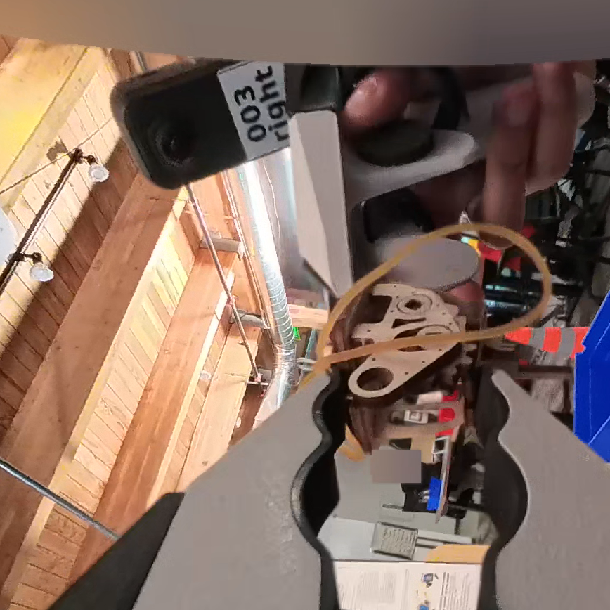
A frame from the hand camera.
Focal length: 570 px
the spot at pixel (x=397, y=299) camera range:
149 mm
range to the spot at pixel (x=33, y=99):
3499 mm
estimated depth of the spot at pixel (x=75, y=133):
4329 mm
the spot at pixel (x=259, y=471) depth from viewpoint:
98 mm
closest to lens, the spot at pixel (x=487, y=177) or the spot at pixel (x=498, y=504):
the spot at pixel (x=498, y=504)
